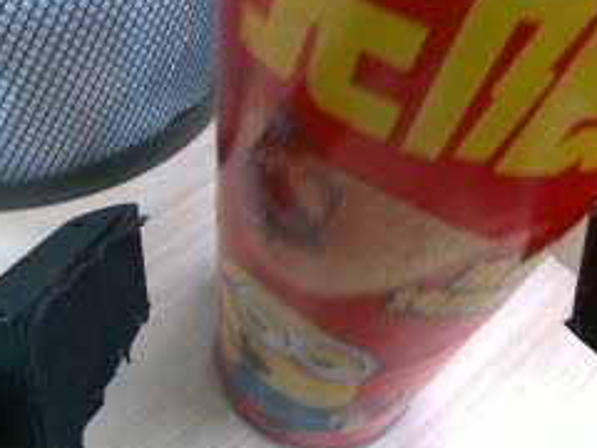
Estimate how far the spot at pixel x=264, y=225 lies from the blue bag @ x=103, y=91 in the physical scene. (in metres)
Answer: There isn't a blue bag in this view.
Along the viewing direction, how far away is the spot at pixel x=590, y=26? (in metres)
Answer: 0.043 m
Find the tall red cardboard crisp can. Give the pixel, then the depth in metres.
Answer: x=486, y=143, 0.054 m
